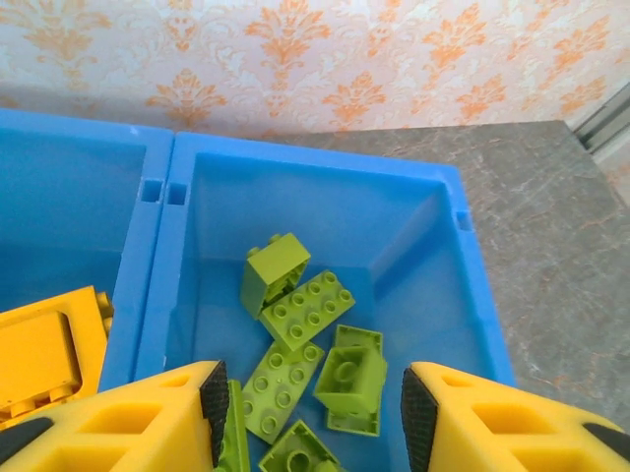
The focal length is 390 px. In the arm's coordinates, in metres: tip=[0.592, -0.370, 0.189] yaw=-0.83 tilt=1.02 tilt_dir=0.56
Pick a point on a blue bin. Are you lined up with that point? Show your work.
Blue bin: pixel (157, 265)
Going straight down, the gripper lands at: (246, 430)
Offset right in the picture ≈ -0.050 m
Offset up in the picture ≈ 0.049 m
Picture right, in the arm's axes = (cos(yaw), sin(yaw)) = (cos(-0.83), sin(-0.83)) = (0.675, -0.738)
Picture up, in the arm's axes = (-sin(yaw), cos(yaw)) = (0.738, 0.675)
Move = offset right * picture right + offset up * picture up = -0.050 * (0.675, -0.738) + 0.049 * (0.738, 0.675) = (0.002, 0.070) m
Goal = tip + move = (0.592, -0.370) + (0.002, 0.070) = (0.594, -0.300) m
Length of the move = sqrt(0.002^2 + 0.070^2) = 0.070 m
Lined up (within 0.02 m)? 0.070 >= 0.02, so no
